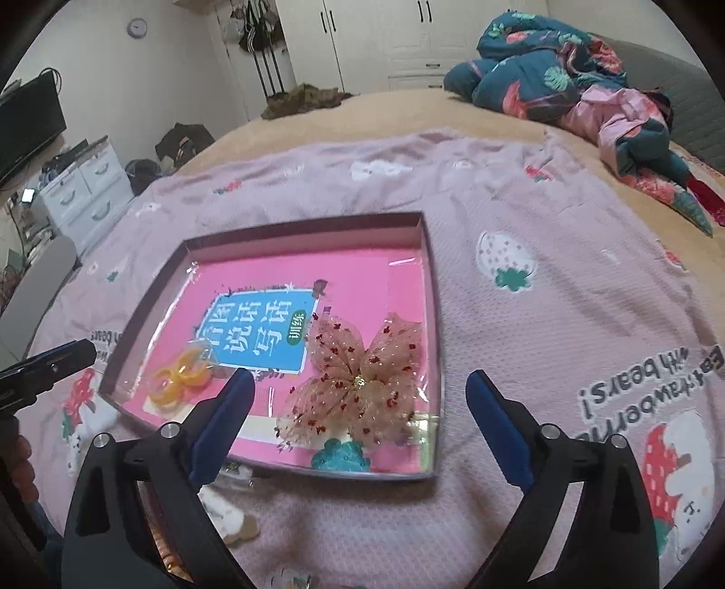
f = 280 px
| distance camera to point (414, 65) | 171 cm |
| distance camera to the box at (433, 318) | 19 cm |
| distance camera to point (142, 217) | 50 cm |
| distance camera to point (481, 291) | 22 cm |
